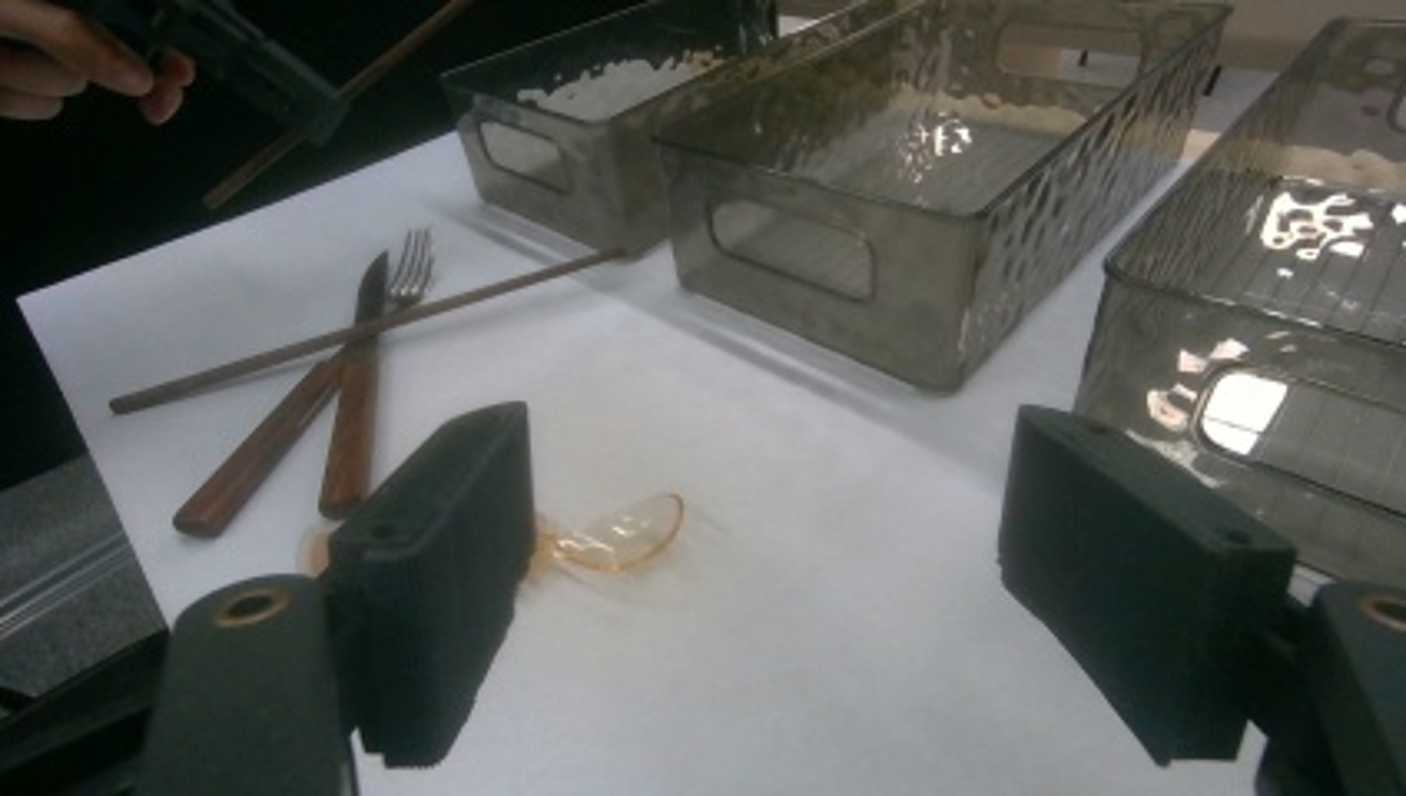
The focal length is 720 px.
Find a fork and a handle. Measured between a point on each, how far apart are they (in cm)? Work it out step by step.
Fork: at (353, 429), depth ≈ 29.2 cm
Handle: at (217, 502), depth ≈ 27.0 cm
Gap across the image ≈ 4.9 cm
Depth gap = 29.2 - 27.0 = 2.2 cm
Straight-line distance = √(gap across the image² + depth gap²) = √(4.9² + 2.2²) = 5.4 cm
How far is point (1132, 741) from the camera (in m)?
0.178
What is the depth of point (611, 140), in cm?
34.0
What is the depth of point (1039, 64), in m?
0.428
